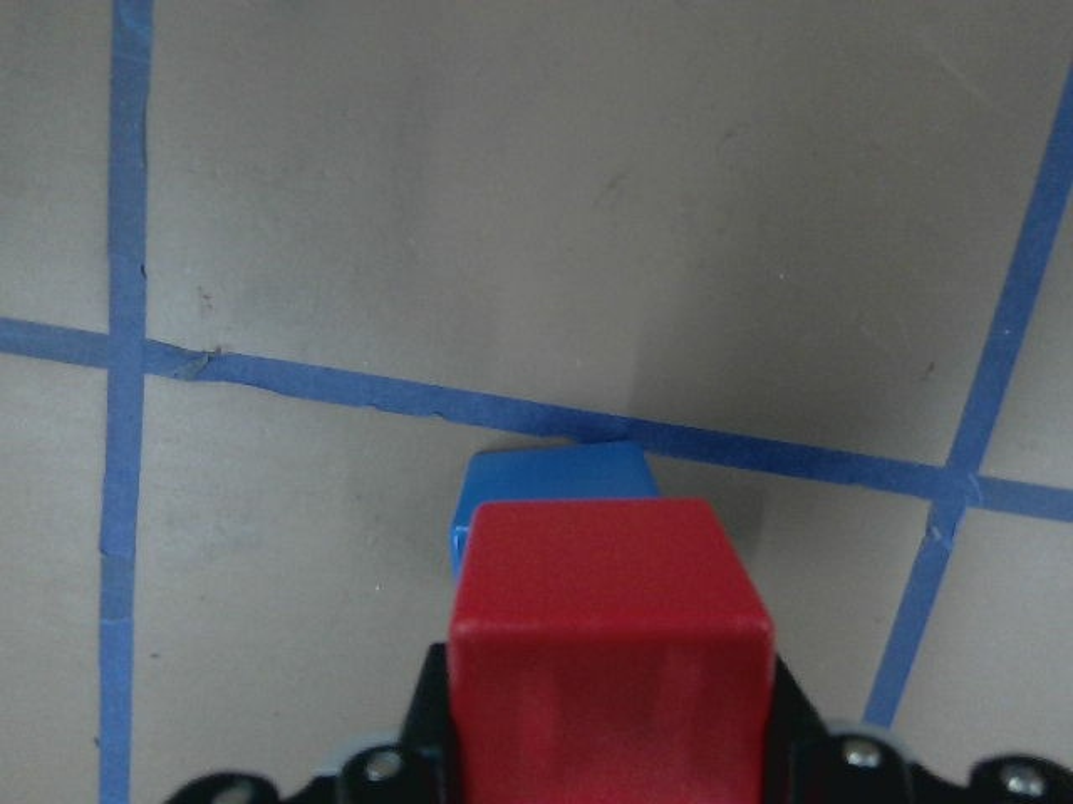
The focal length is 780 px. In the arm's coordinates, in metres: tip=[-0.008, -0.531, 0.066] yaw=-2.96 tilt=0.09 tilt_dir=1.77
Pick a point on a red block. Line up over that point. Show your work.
Red block: at (604, 622)
Going straight down, the gripper lands at: (597, 682)
Offset right in the image ≈ 0.000 m
Offset up in the image ≈ 0.031 m
Image right, in the arm's axes = (cos(yaw), sin(yaw)) = (cos(-2.96), sin(-2.96)) = (-0.984, -0.181)
Image up, in the arm's axes = (-sin(yaw), cos(yaw)) = (0.181, -0.984)
Move = offset right · image right + offset up · image up = 0.000 · (-0.984, -0.181) + 0.031 · (0.181, -0.984) = (0.006, -0.031) m
Goal = tip + move = (-0.008, -0.531) + (0.006, -0.031) = (-0.002, -0.562) m
Distance to move = √(0.006² + (-0.031)²) = 0.032 m
Lined up to begin with (within 0.02 m)? 0.032 ≥ 0.02, so no
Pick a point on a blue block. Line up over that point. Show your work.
Blue block: at (554, 479)
Going straight down, the gripper lands at: (597, 682)
Offset right in the image ≈ -0.008 m
Offset up in the image ≈ 0.031 m
Image right, in the arm's axes = (cos(yaw), sin(yaw)) = (cos(-2.96), sin(-2.96)) = (-0.984, -0.181)
Image up, in the arm's axes = (-sin(yaw), cos(yaw)) = (0.181, -0.984)
Move = offset right · image right + offset up · image up = -0.008 · (-0.984, -0.181) + 0.031 · (0.181, -0.984) = (0.013, -0.029) m
Goal = tip + move = (-0.008, -0.531) + (0.013, -0.029) = (0.005, -0.560) m
Distance to move = √(0.013² + (-0.029)²) = 0.032 m
Lined up to begin with (within 0.02 m)? 0.032 ≥ 0.02, so no
